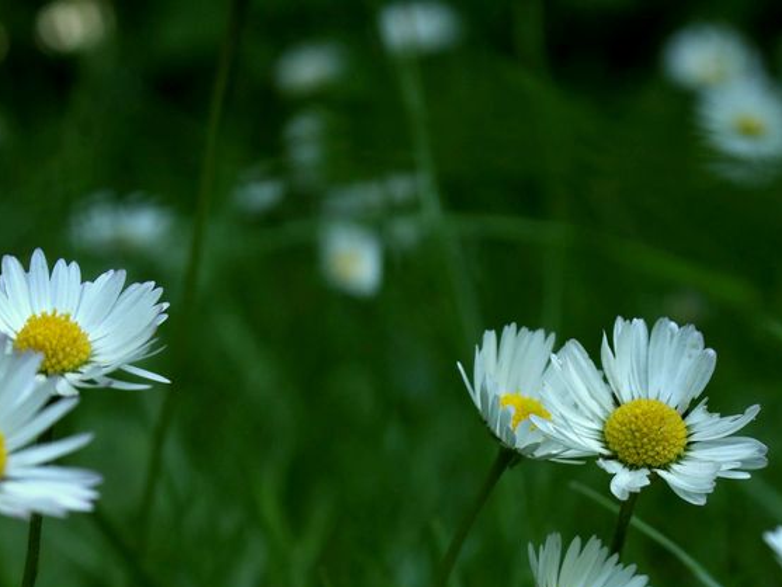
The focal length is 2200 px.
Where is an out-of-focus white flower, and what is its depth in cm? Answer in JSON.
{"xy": [121, 225], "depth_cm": 48.5}
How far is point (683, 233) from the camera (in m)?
0.53
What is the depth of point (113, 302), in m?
0.21
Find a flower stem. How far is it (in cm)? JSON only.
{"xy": [447, 570], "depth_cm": 21.3}
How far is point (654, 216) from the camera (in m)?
0.52
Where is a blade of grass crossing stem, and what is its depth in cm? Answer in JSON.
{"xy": [706, 583], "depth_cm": 24.5}
